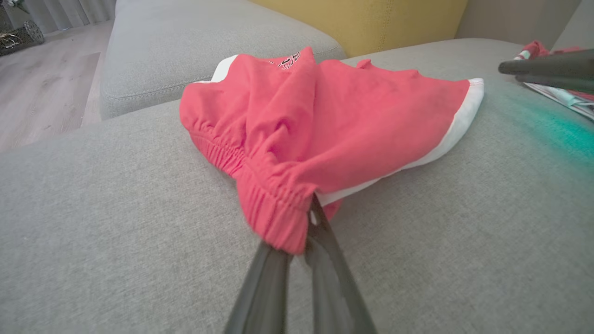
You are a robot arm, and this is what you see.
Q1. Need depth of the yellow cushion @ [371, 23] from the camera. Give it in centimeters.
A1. 51.8

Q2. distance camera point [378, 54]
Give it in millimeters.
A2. 371

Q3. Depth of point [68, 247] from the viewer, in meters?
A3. 0.138

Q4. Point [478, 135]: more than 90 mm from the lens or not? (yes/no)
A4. Yes

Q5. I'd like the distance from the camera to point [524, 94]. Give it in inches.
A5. 10.0

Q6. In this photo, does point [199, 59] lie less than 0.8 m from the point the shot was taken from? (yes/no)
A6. Yes

